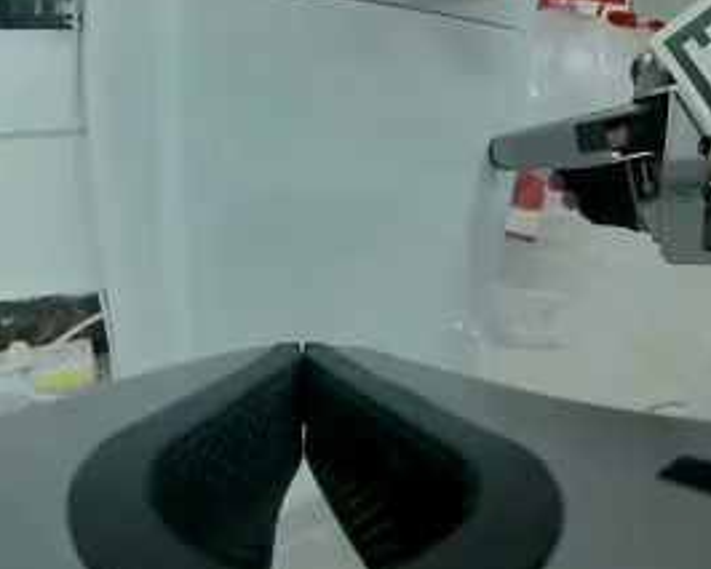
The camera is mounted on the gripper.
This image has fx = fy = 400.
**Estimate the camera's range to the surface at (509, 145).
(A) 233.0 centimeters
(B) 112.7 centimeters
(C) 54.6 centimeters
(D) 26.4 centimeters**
(D) 26.4 centimeters

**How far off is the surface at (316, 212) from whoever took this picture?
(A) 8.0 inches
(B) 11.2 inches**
(A) 8.0 inches

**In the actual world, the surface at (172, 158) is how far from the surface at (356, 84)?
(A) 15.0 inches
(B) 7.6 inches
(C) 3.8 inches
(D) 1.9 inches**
(C) 3.8 inches

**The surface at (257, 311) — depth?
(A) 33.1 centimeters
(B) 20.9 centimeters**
(B) 20.9 centimeters

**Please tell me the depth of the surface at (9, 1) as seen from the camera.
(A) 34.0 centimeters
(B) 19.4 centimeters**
(A) 34.0 centimeters

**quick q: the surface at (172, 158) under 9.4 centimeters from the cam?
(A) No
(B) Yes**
(A) No

